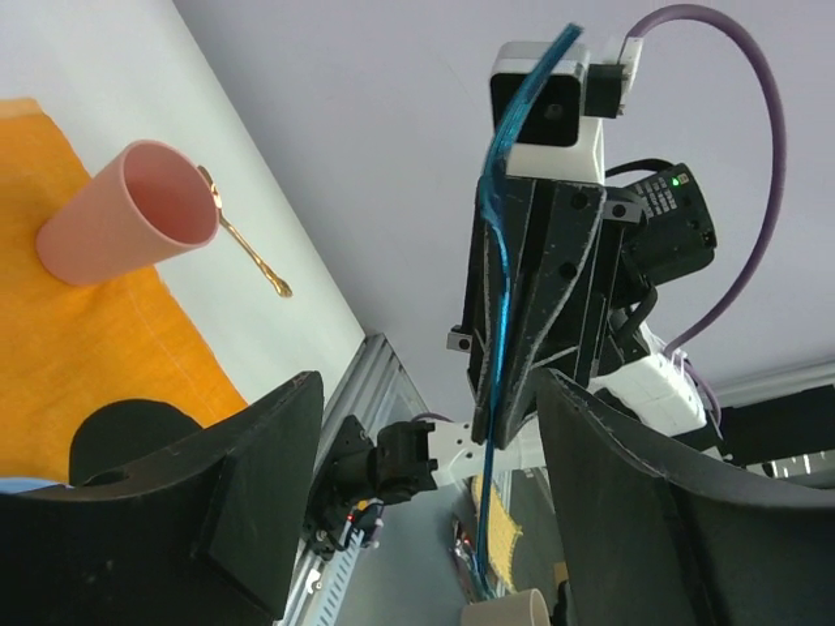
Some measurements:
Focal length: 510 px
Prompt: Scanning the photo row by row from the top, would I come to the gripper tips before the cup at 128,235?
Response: No.

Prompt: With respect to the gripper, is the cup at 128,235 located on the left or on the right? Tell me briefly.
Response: For alignment with the cup at 128,235, the direction of travel is left.

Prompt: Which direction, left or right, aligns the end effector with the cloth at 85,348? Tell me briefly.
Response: To line up with the cloth at 85,348, the gripper must shift left.

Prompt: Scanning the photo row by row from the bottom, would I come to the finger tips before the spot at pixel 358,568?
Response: No.

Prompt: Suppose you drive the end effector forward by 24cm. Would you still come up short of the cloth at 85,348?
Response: no

